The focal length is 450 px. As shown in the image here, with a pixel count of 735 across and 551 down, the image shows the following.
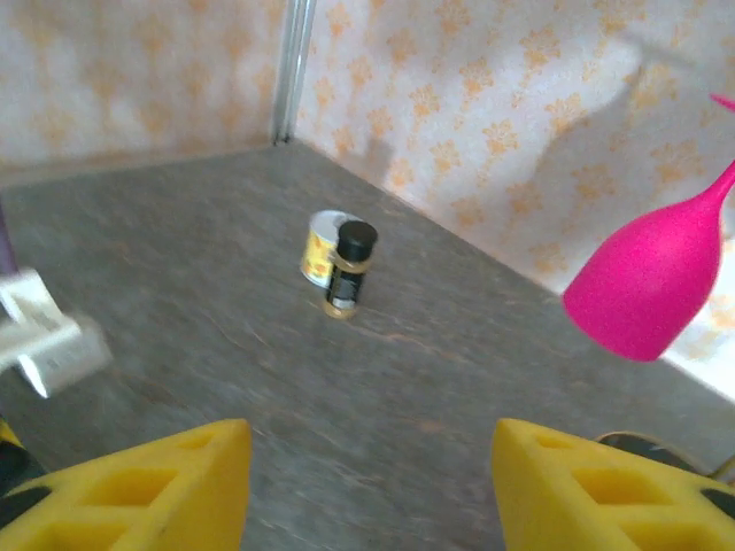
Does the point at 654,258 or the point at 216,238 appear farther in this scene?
the point at 216,238

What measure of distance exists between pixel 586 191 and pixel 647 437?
313 mm

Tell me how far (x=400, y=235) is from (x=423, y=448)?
351 millimetres

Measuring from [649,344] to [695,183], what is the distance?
311 mm

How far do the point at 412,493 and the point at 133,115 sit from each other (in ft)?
2.20

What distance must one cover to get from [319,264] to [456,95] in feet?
1.16

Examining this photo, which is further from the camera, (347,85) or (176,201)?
(347,85)

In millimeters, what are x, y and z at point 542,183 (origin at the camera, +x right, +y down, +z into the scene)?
(238, -124, 625)

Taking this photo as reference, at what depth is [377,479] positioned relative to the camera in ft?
1.15

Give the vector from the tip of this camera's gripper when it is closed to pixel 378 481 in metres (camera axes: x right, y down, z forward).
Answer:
(0.005, 0.129, 0.256)

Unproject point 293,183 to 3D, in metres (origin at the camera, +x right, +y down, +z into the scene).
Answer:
(-0.127, -0.143, 0.724)

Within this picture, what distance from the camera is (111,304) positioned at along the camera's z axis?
1.395 ft

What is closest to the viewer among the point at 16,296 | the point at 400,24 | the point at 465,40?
the point at 16,296

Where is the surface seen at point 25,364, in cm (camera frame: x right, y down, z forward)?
(-17.3, 4.6, 22.3)

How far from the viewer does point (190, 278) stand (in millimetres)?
482

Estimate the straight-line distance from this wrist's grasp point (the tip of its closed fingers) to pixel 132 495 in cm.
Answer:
4.5

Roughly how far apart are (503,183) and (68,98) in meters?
0.62

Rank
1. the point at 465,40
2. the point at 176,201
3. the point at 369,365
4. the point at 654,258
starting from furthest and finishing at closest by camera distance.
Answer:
the point at 465,40
the point at 176,201
the point at 369,365
the point at 654,258

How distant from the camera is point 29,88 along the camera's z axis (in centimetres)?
57.3

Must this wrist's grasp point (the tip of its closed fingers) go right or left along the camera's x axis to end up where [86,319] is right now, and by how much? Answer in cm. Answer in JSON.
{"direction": "left", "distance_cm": 15.9}

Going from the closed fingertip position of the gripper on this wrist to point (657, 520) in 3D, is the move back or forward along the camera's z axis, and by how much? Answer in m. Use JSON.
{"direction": "back", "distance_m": 0.035}

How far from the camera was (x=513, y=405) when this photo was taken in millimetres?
450

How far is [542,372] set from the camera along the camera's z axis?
1.647 ft

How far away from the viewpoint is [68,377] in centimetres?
23.8

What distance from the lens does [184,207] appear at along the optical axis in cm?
58.9

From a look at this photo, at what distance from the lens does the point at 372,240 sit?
1.434 feet

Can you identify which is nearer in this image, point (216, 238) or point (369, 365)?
point (369, 365)
